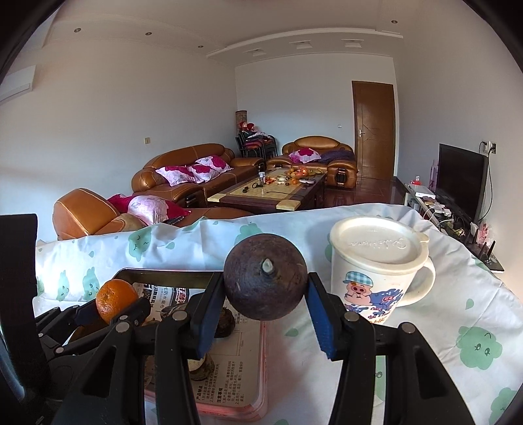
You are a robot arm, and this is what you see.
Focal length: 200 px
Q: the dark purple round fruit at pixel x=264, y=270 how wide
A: 0.046 m.
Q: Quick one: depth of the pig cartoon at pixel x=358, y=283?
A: 0.147 m.
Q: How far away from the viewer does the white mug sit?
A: 0.149 m.
